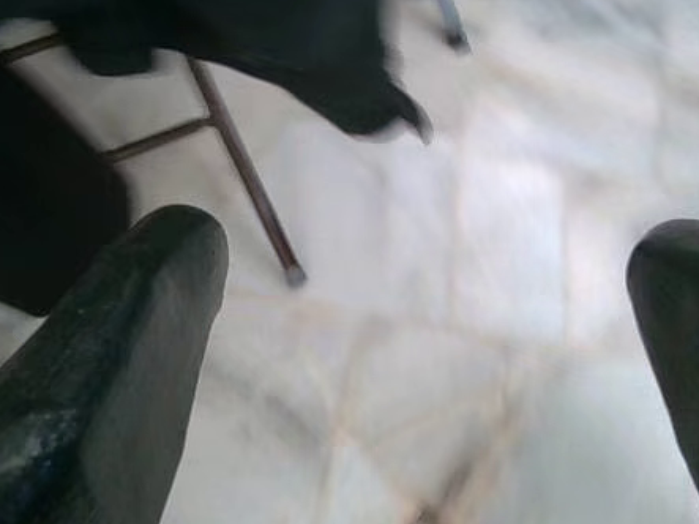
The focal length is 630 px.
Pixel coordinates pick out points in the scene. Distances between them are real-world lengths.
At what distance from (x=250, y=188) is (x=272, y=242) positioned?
0.296 feet

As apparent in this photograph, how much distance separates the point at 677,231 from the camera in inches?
3.58

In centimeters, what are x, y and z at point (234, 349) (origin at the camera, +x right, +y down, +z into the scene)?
(-13.8, 10.5, 78.9)

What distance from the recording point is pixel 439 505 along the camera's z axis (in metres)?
0.699

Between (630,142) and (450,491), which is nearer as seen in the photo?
(450,491)

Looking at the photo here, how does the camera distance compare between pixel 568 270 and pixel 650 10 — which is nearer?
pixel 568 270

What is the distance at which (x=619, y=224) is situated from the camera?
2.666ft

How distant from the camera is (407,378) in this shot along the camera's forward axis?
75.8cm

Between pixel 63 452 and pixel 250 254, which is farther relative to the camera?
pixel 250 254

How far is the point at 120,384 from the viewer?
6.5cm

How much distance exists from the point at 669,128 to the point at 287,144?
0.538 metres

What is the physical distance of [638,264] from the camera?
0.098m

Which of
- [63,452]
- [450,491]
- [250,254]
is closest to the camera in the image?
[63,452]

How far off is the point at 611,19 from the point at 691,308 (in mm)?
1009

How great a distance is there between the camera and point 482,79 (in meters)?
0.918

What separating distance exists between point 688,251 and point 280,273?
74.7 centimetres

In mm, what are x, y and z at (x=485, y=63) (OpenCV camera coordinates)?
(205, -297, 930)

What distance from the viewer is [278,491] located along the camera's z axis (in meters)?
0.725

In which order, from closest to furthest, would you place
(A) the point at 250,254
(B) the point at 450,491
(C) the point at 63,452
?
1. (C) the point at 63,452
2. (B) the point at 450,491
3. (A) the point at 250,254

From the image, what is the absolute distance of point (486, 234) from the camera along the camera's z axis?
32.35 inches

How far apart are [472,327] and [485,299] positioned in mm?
40

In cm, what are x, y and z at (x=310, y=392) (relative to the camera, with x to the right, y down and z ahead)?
(-4.4, 15.2, 76.2)

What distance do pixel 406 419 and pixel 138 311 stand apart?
2.286 ft
